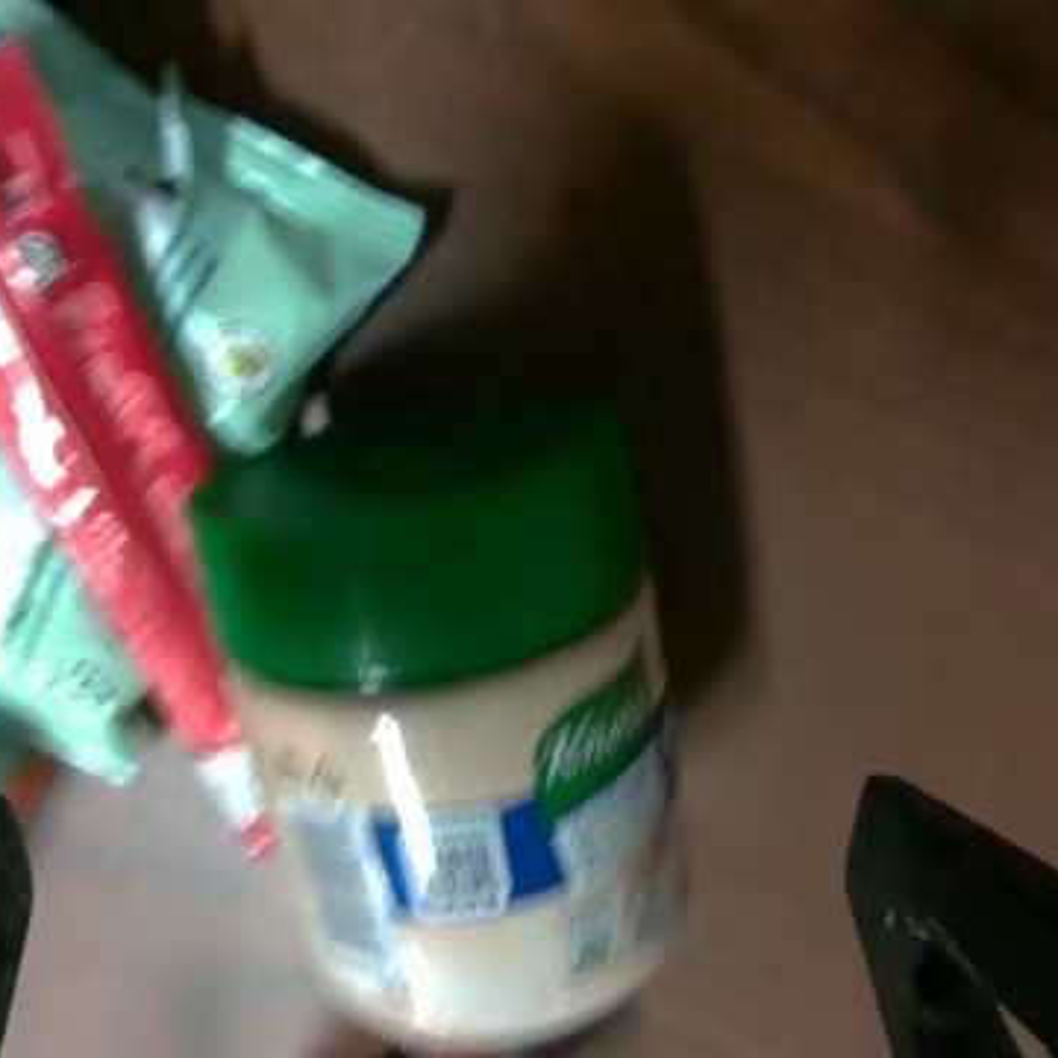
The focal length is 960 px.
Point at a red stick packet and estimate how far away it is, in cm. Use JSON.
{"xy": [33, 321], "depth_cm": 14.2}
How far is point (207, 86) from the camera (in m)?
0.163
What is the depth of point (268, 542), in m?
0.121
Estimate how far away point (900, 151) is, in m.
0.150
